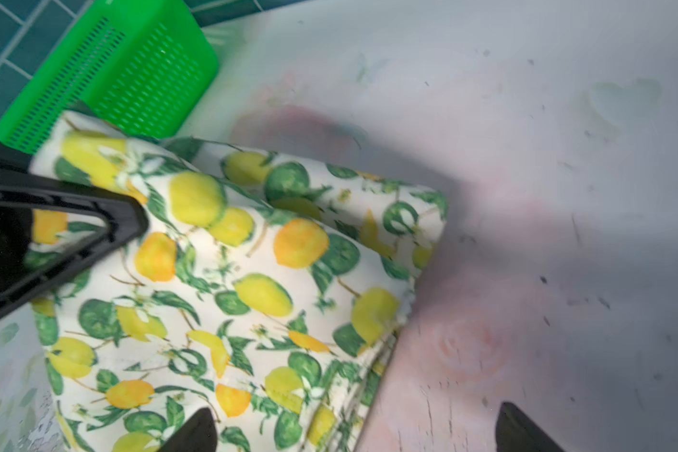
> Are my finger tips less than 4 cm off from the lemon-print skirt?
No
